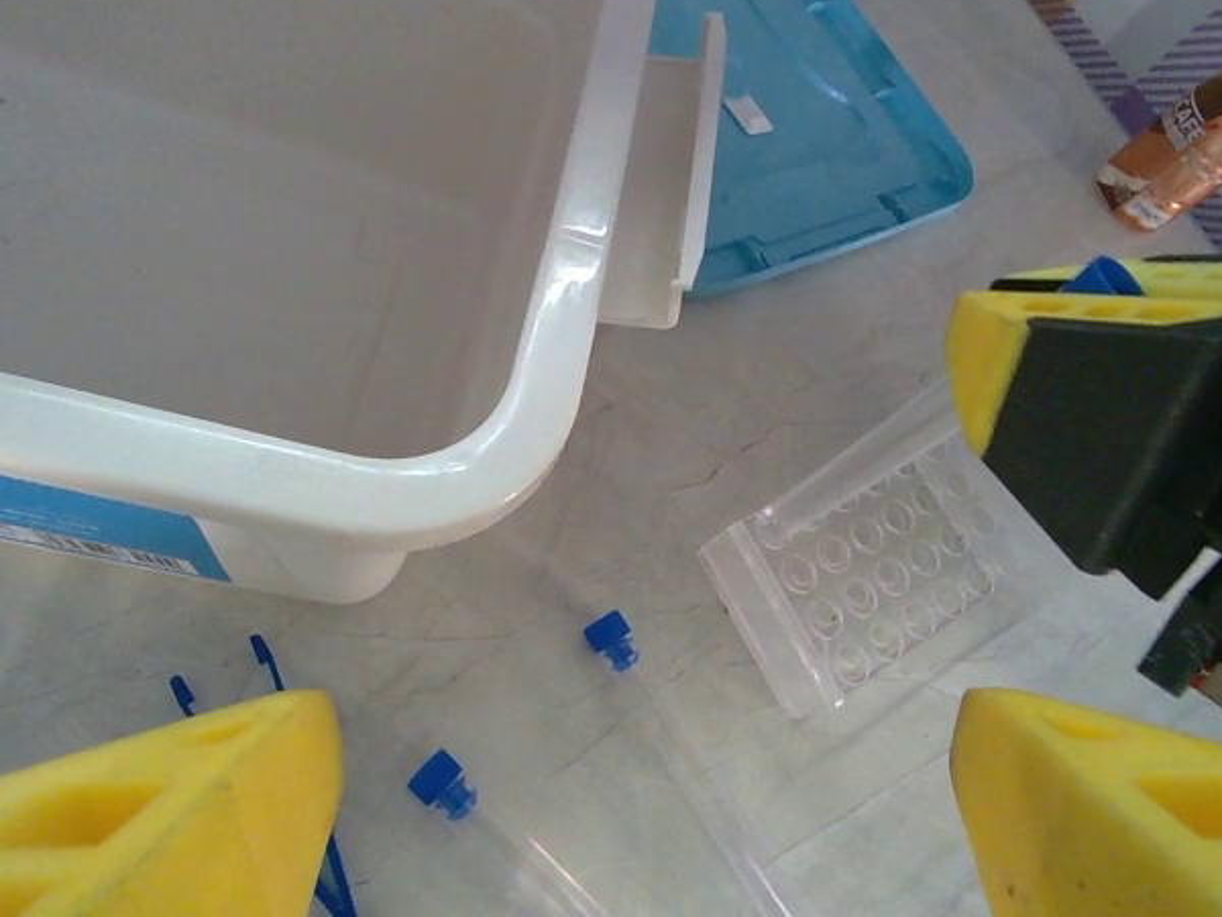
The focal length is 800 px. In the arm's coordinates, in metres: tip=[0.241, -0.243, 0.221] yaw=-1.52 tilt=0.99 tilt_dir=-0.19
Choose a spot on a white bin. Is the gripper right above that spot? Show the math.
White bin: pixel (308, 469)
Spot straight below the gripper: (437, 817)
Error right in the picture ≈ -0.044 m
Error up in the picture ≈ 0.039 m
Picture right, in the arm's axes = (cos(yaw), sin(yaw)) = (cos(-1.52), sin(-1.52)) = (0.051, -0.999)
Picture up, in the arm's axes = (-sin(yaw), cos(yaw)) = (0.999, 0.051)
Move = error right × picture right + error up × picture up = -0.044 × (0.051, -0.999) + 0.039 × (0.999, 0.051) = (0.037, 0.046) m
Goal = tip + move = (0.241, -0.243) + (0.037, 0.046) = (0.278, -0.197) m
Distance to move = √(0.037² + 0.046²) = 0.059 m
Lined up (within 0.02 m)? 0.059 ≥ 0.02, so no
